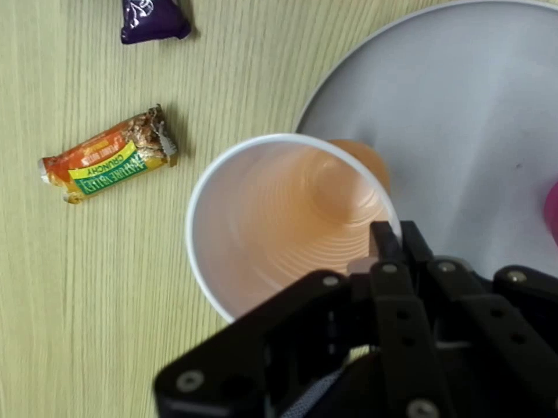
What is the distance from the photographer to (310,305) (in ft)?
0.358

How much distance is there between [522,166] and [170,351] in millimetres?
348

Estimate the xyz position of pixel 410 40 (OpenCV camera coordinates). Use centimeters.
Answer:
(8.9, -11.4, 28.0)

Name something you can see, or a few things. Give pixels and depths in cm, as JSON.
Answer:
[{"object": "orange-green snack bar", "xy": [110, 156], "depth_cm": 34.7}]

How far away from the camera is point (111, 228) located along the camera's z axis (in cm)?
39.8

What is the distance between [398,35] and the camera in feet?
0.925

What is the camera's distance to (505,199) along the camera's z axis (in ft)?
0.944

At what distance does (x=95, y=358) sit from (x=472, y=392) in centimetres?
45.0

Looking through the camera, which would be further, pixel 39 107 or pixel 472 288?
pixel 39 107

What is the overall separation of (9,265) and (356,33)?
399 mm

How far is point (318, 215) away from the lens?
0.273 meters

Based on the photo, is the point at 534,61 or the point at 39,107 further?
the point at 39,107

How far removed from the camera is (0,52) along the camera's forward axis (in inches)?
14.92

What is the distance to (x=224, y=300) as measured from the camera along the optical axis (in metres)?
0.184

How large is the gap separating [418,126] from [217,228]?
0.174 metres

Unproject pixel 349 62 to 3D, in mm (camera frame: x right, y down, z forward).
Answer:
(50, -103, 296)

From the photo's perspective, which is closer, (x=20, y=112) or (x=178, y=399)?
(x=178, y=399)

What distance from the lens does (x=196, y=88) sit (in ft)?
1.102
